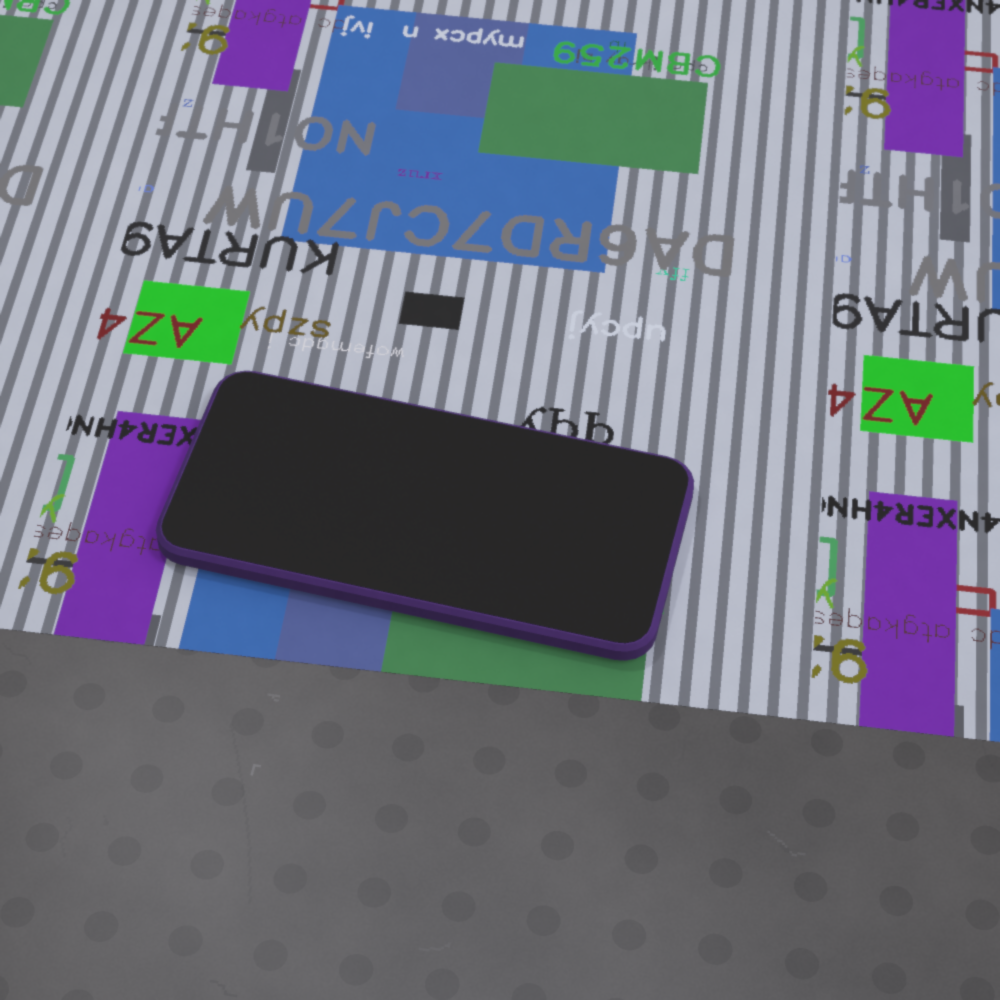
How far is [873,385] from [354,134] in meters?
0.211

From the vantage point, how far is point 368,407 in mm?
783

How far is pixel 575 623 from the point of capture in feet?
2.404

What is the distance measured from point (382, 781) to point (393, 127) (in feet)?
0.892

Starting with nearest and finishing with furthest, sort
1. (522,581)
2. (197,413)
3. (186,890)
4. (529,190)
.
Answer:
(186,890) < (522,581) < (197,413) < (529,190)

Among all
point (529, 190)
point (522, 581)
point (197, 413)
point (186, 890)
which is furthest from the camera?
point (529, 190)

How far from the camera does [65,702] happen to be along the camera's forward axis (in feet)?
2.374

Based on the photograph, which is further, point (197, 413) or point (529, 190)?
point (529, 190)

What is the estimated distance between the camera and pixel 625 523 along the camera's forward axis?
2.480 ft

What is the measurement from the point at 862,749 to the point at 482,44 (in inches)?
12.79

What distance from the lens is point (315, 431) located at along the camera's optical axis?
0.777m

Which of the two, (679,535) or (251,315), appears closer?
(679,535)

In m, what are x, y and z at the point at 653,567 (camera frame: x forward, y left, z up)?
(0.746, -0.047, -0.021)

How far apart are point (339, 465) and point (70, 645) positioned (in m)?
0.102

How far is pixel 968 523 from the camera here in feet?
2.519

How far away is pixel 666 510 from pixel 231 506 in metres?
0.136

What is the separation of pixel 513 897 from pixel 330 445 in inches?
6.58

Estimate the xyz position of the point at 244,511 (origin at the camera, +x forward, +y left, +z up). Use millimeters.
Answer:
(757, 80, -4)

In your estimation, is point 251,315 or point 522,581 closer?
point 522,581

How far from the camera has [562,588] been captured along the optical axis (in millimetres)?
741

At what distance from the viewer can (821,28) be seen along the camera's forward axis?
2.976ft

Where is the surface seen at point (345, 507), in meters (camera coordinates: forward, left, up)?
(0.758, 0.048, -0.002)

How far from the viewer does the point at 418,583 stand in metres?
0.741
